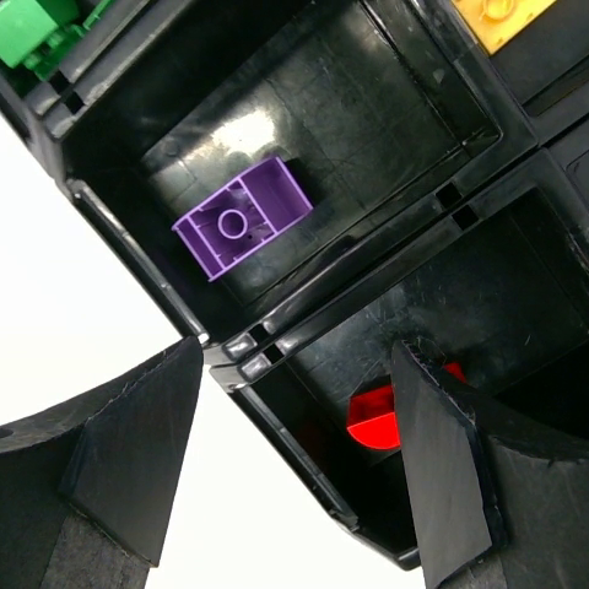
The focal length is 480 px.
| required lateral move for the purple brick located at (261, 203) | Left |
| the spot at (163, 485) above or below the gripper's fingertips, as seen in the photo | Below |
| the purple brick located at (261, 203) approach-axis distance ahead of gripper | 8.6 cm |
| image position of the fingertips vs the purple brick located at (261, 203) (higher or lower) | Lower |
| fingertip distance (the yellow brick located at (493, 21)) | 18.3 cm |
